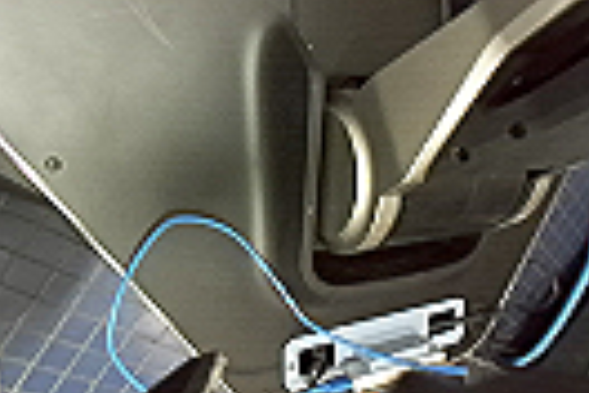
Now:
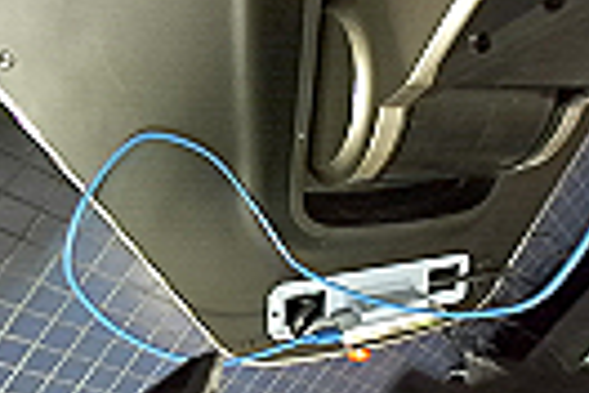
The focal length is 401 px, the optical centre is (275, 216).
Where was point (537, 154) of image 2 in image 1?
[516, 214]
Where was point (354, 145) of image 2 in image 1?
[358, 224]
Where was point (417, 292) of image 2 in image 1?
[418, 336]
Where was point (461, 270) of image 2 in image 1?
[457, 313]
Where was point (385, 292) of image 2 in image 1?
[388, 340]
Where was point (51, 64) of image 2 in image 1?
[92, 166]
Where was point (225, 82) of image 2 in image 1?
[241, 167]
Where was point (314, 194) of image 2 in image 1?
[321, 255]
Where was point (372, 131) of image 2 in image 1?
[373, 217]
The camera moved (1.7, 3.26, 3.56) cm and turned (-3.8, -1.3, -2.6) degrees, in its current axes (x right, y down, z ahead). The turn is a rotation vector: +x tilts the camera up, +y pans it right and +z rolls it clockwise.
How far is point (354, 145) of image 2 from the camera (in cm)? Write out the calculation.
Match in image 1: (358, 224)
Lens distortion: small
Corrected for the turn = (358, 224) rotated by (3.8, 1.3, 2.6) degrees = (368, 201)
Shift in y = 201 - 145 = 56 px
Pixels from centre = 201 - 216 = -15 px
Depth = (focal length * move down - pixels from centre * move ahead) / shift = (401 * 3.26 - (-15) * 3.56) / 56 = (1307.26 - (-53.4)) / 56 = 1360.66 / 56 = 24.3 cm
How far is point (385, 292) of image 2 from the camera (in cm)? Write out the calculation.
Match in image 1: (388, 340)
Lens distortion: small
Corrected for the turn = (388, 340) rotated by (3.8, 1.3, 2.6) degrees = (391, 317)
Shift in y = 317 - 292 = 25 px
Pixels from centre = 317 - 216 = 101 px
Depth = (focal length * move down - pixels from centre * move ahead) / shift = (401 * 3.26 - 101 * 3.56) / 25 = (1307.26 - 359.56) / 25 = 947.7 / 25 = 37.9 cm
